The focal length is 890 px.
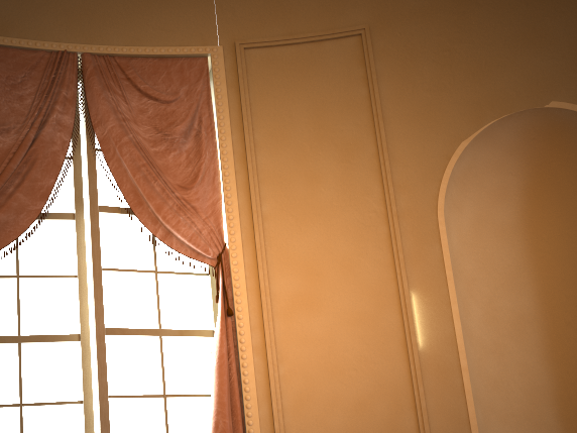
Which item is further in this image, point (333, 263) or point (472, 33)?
point (472, 33)

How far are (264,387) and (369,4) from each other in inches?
82.0

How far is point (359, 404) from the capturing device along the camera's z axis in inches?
160

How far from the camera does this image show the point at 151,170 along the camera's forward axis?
4.42 metres

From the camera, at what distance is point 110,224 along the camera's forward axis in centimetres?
438

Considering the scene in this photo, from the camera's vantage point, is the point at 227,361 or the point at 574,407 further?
the point at 574,407

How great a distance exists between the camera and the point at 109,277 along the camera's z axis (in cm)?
427

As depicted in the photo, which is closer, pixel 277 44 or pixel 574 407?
pixel 574 407

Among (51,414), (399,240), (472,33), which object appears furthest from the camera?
(472,33)

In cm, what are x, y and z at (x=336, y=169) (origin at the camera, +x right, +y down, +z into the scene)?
(24, -23, 450)

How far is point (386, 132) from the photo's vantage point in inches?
179

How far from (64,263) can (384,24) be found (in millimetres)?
2042

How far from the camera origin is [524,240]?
4640 millimetres

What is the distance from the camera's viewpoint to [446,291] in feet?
13.8

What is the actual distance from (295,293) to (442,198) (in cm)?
85

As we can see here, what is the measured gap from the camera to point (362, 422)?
404 cm

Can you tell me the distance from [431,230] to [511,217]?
1.91 feet

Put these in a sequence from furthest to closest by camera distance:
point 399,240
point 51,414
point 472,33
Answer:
point 472,33 > point 399,240 > point 51,414

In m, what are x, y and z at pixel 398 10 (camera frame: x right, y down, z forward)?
(0.57, -1.06, 4.77)

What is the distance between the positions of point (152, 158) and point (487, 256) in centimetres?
176

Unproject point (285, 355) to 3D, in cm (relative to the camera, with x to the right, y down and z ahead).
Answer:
(-1, 65, 416)

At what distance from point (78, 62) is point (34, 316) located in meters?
1.31

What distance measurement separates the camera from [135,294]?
4303mm
